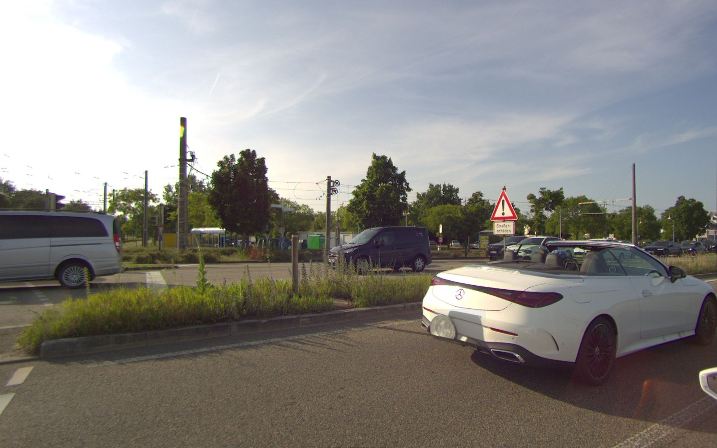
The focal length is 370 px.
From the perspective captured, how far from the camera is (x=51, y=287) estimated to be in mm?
9132

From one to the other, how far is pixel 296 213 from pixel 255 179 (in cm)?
3365

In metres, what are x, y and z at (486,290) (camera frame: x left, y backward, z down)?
(-1.07, -3.13, 0.52)

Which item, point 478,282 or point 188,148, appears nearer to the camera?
point 478,282

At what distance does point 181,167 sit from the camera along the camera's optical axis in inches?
1109

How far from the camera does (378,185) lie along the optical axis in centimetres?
3150

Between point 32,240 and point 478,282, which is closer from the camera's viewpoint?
point 478,282

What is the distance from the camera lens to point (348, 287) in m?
6.96

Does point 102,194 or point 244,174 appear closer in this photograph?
point 244,174

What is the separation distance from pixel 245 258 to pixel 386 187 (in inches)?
422

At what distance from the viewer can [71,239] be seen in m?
9.17

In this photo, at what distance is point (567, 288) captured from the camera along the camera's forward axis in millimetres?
3563

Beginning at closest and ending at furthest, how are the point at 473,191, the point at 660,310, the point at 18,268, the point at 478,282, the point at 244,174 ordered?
the point at 478,282, the point at 660,310, the point at 18,268, the point at 244,174, the point at 473,191

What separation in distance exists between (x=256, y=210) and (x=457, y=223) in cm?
1679

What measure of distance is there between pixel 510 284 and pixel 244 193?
26.4 metres

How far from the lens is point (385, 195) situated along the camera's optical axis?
26208mm

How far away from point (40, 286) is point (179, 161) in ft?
67.8

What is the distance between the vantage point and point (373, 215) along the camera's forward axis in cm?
2737

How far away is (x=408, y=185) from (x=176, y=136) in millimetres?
19233

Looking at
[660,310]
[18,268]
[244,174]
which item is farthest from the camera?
[244,174]

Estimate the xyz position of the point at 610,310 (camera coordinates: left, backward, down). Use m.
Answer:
(-2.57, -3.80, 0.83)

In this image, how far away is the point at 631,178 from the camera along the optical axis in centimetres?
5097

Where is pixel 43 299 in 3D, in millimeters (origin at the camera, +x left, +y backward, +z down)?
(6012, -6953, 1334)
